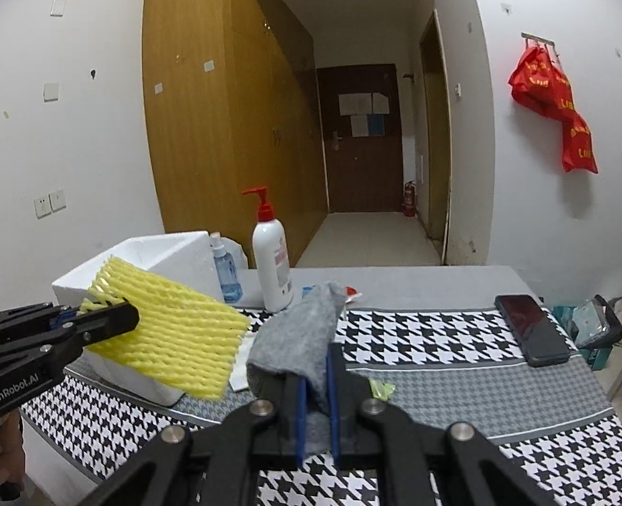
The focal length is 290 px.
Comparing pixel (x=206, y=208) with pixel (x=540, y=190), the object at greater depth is pixel (x=206, y=208).
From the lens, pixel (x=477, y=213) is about 1.35 metres away.
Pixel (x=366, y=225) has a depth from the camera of 3.33 metres.
